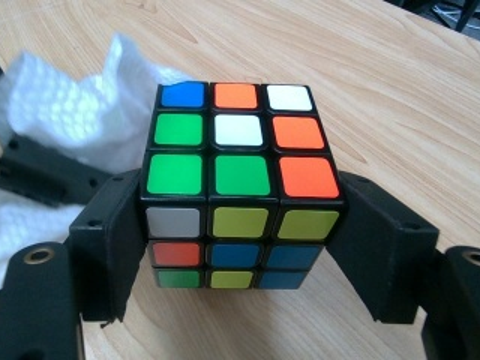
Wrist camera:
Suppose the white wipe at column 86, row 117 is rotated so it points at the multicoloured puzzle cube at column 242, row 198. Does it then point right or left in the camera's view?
Right.
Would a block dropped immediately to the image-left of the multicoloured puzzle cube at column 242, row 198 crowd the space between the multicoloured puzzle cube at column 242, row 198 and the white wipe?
Yes.
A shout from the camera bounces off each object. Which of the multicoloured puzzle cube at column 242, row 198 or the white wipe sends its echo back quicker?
The multicoloured puzzle cube.
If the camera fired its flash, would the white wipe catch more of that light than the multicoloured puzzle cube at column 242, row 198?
No.
